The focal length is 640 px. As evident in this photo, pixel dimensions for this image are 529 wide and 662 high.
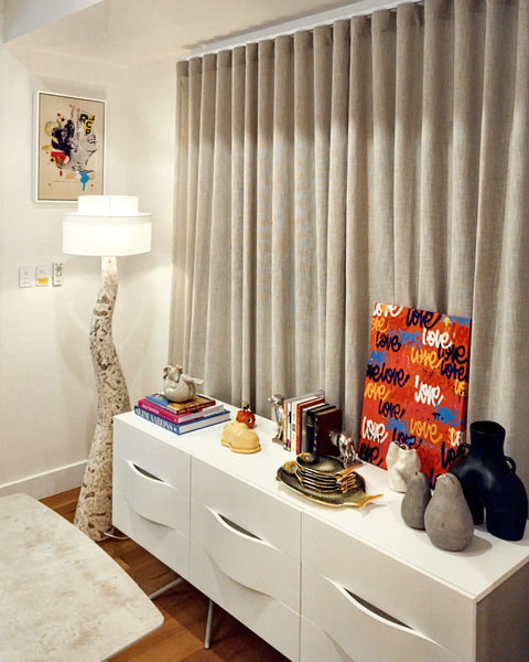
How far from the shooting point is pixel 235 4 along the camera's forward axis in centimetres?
219

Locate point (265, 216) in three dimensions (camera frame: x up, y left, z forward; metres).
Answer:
(0.47, 0.00, 2.62)

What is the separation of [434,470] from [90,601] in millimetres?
1090

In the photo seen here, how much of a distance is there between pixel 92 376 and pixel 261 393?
1.14m

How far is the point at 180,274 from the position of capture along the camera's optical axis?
123 inches

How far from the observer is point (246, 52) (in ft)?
8.54

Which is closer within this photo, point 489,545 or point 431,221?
point 489,545

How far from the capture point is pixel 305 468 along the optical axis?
198 cm

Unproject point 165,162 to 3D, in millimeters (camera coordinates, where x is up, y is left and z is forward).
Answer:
(880, 516, 3324)

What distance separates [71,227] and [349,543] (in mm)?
1668

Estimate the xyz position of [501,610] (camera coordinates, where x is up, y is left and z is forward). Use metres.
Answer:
(-0.70, -0.59, 1.59)

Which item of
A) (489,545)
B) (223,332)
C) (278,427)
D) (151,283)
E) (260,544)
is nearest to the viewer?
(489,545)

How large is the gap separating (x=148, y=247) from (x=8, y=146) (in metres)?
0.86

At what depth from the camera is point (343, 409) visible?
2387 mm

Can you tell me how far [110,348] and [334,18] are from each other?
162 cm

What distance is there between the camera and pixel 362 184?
7.35 feet

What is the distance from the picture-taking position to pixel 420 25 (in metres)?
2.03

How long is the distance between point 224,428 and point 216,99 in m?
1.43

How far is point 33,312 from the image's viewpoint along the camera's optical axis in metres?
3.12

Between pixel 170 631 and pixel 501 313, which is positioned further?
pixel 170 631

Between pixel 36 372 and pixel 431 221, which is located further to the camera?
pixel 36 372

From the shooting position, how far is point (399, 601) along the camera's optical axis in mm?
1625

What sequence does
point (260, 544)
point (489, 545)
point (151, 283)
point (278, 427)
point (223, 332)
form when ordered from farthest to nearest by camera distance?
point (151, 283)
point (223, 332)
point (278, 427)
point (260, 544)
point (489, 545)
